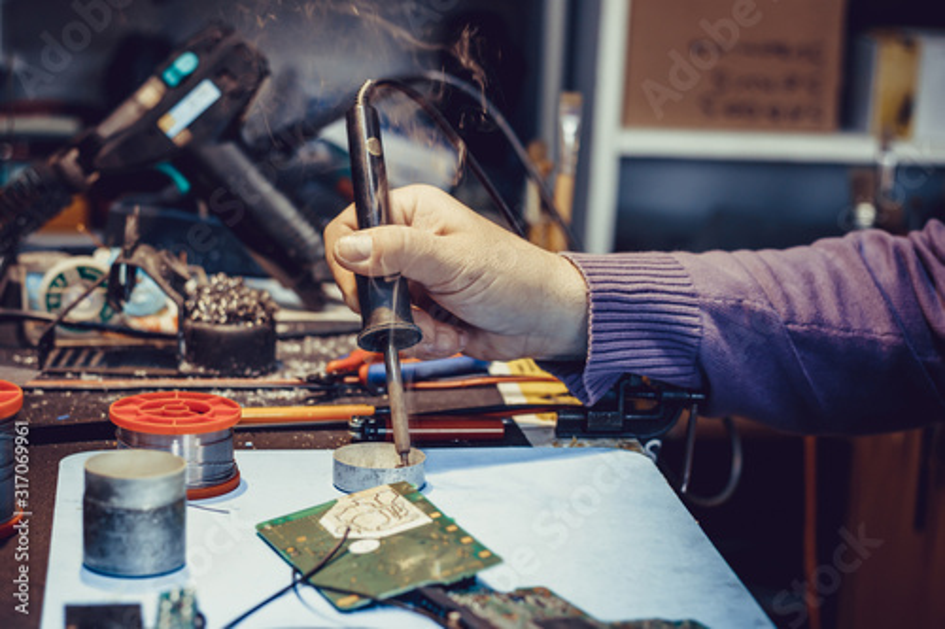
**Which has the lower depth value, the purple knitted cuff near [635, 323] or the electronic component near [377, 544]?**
The electronic component.

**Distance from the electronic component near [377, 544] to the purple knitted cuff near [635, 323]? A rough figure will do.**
~25 cm.

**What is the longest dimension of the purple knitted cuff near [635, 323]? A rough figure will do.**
~10 cm.

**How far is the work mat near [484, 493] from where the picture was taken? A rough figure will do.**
~74 cm.

